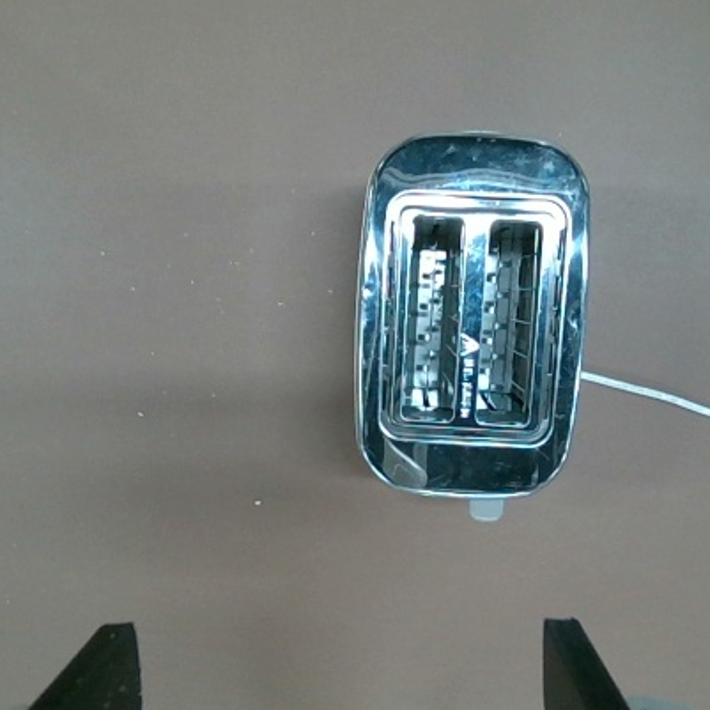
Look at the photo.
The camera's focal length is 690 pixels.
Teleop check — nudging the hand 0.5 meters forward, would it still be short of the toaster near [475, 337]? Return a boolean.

false

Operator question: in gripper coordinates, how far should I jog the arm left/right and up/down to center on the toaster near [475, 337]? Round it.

3 inches to the right / 2 inches up

